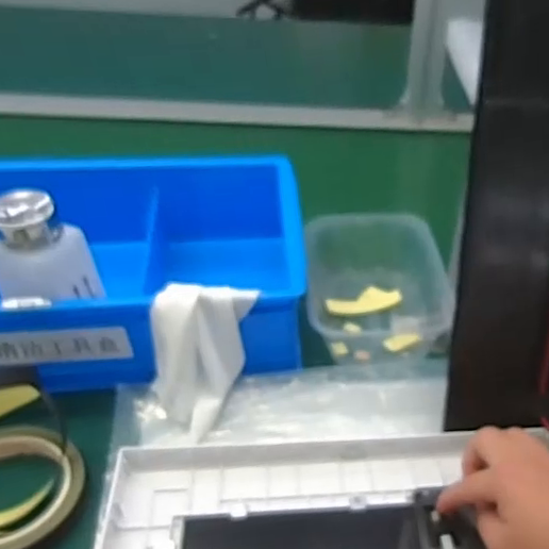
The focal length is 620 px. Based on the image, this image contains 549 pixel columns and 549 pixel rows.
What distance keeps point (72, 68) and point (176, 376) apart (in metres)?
1.265

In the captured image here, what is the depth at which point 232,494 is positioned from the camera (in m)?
0.399

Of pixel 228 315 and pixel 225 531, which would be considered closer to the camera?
pixel 228 315

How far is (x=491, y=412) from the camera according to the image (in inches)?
15.81

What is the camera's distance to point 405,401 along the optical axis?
0.451 meters

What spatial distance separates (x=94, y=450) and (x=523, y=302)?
0.308 m

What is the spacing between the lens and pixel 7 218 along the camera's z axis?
0.448 m

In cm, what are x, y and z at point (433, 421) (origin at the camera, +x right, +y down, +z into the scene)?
(11.7, 10.9, 43.4)

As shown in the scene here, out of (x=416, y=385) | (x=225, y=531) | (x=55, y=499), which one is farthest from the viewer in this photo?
(x=225, y=531)

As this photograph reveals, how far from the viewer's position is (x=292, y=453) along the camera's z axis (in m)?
0.417

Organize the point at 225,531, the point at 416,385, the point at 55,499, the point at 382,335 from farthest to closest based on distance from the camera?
1. the point at 225,531
2. the point at 382,335
3. the point at 416,385
4. the point at 55,499

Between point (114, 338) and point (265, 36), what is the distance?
143.1 cm

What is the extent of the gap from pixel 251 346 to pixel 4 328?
0.170m

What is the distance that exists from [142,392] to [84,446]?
0.187ft

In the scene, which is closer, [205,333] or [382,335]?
[205,333]

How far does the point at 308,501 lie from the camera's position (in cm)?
39.0

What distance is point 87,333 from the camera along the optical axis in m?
0.473

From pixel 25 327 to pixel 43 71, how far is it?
1194 millimetres

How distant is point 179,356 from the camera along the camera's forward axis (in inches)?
17.45

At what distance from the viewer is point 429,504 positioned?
0.373m

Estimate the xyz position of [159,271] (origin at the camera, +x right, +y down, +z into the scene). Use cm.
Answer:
(-10.4, 0.3, 61.4)

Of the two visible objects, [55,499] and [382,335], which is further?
[382,335]

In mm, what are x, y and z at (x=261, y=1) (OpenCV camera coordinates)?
(-19, -789, 2055)
